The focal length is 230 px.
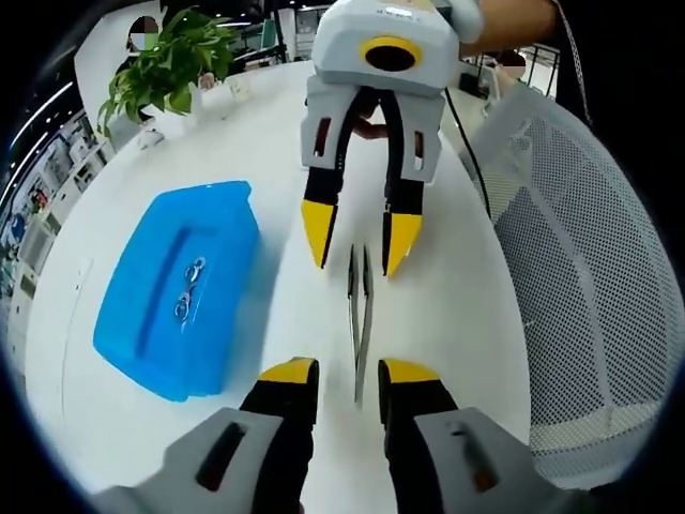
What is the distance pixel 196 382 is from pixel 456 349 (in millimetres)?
171

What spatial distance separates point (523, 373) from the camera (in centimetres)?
12.0

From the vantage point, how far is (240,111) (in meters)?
0.429

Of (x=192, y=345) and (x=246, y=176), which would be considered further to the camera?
(x=246, y=176)

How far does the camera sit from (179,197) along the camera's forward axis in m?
0.170

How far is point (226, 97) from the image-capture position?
1.849 ft

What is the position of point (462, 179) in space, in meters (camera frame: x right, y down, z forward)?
(0.148, -0.100, 0.248)

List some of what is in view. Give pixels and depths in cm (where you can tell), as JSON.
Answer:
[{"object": "mesh office chair", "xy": [577, 267]}, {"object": "tweezers", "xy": [366, 323], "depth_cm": 15.3}]

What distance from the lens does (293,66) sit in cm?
89.1

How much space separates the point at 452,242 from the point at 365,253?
0.082 metres

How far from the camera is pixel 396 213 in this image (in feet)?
0.456

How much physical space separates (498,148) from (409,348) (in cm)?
29.1

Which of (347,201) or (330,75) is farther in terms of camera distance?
(347,201)

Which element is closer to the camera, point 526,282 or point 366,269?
point 366,269

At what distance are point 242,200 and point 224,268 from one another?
0.054 meters

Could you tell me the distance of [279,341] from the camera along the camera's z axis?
0.479 ft

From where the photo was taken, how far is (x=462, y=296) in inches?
6.38

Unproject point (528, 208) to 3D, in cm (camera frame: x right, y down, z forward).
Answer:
(23.2, -6.4, 21.4)
